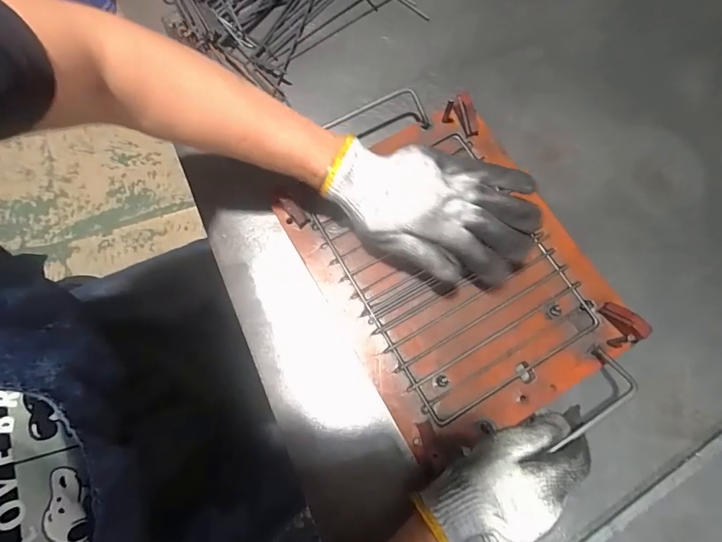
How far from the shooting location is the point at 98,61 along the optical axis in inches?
10.23

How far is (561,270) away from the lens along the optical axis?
407mm

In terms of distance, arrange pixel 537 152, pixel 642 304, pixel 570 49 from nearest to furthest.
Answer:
1. pixel 642 304
2. pixel 537 152
3. pixel 570 49

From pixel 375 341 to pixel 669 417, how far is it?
282 millimetres

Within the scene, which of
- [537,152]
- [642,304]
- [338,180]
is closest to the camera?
[338,180]

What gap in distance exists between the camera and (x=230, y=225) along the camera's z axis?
1.423 ft

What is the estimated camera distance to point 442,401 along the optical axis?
37.2 cm

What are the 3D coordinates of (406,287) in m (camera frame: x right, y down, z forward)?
(0.045, 0.016, 0.401)

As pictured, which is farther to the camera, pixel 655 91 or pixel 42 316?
pixel 655 91

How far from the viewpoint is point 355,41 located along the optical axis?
50.2 cm

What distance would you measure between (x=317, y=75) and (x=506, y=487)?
459 millimetres

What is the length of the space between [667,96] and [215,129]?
0.522 metres

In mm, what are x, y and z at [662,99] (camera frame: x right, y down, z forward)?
(361, -205, 489)

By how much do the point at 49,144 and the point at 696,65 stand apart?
5.088 feet

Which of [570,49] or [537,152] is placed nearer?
[537,152]

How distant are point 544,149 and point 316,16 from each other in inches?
12.67

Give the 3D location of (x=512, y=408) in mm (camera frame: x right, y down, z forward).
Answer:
(138, 125, 371)

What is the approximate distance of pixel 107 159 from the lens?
4.070 feet

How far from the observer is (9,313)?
0.213 meters

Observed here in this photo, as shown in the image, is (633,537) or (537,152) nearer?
(633,537)

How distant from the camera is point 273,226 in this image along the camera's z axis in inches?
16.96

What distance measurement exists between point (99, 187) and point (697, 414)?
1413 millimetres

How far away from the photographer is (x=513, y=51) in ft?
1.653
